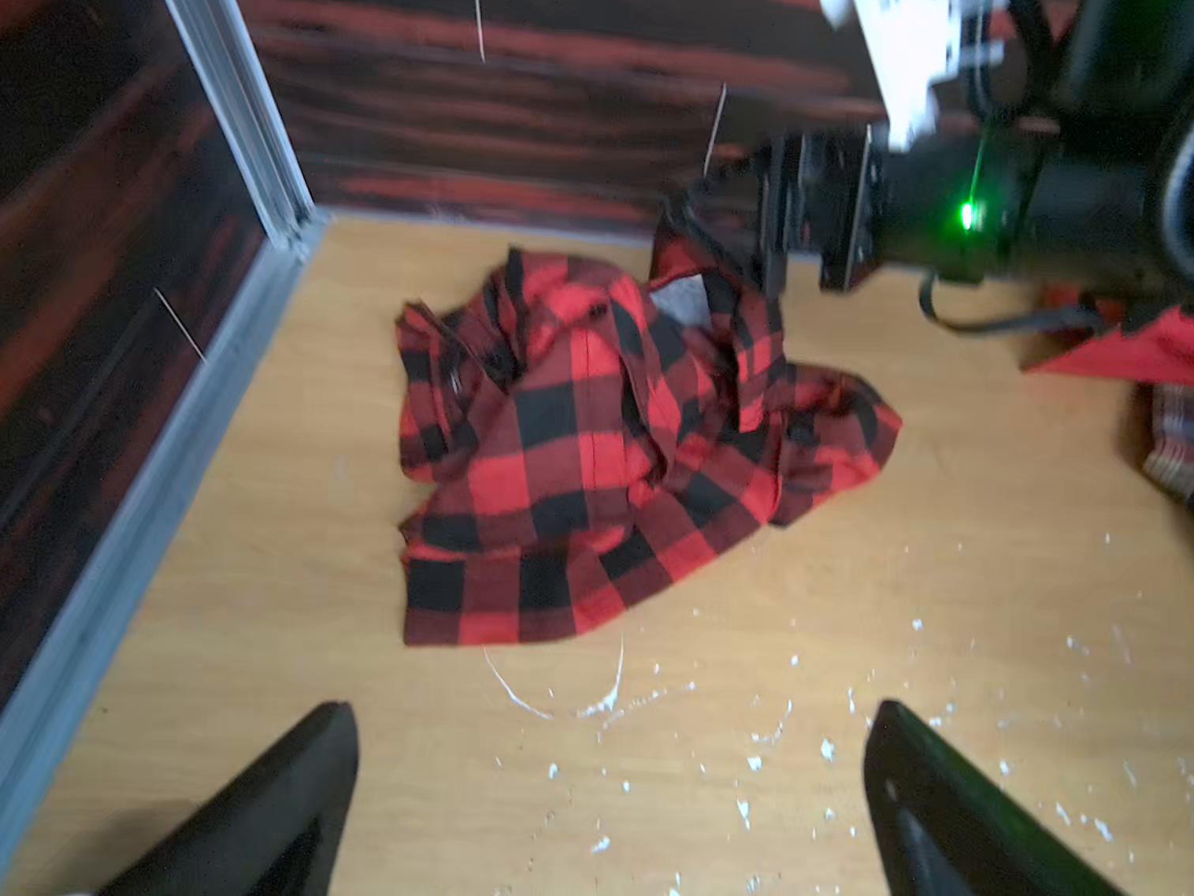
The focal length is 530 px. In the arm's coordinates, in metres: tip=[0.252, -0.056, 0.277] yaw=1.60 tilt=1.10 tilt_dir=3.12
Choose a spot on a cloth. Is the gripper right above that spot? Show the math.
Cloth: at (614, 437)
Going straight down, the gripper lands at: (543, 807)
Error right in the image: about 0.041 m
Error up in the image: about 0.202 m
Image right, in the arm's axes = (cos(yaw), sin(yaw)) = (cos(1.60), sin(1.60)) = (-0.029, 1.000)
Image up, in the arm's axes = (-sin(yaw), cos(yaw)) = (-1.000, -0.029)
Move = error right * image right + error up * image up = 0.041 * (-0.029, 1.000) + 0.202 * (-1.000, -0.029) = (-0.203, 0.035) m
Target = tip + move = (0.252, -0.056) + (-0.203, 0.035) = (0.049, -0.021) m
Distance to move = sqrt((-0.203)^2 + 0.035^2) = 0.206 m
Lined up (within 0.02 m)? 0.206 >= 0.02, so no
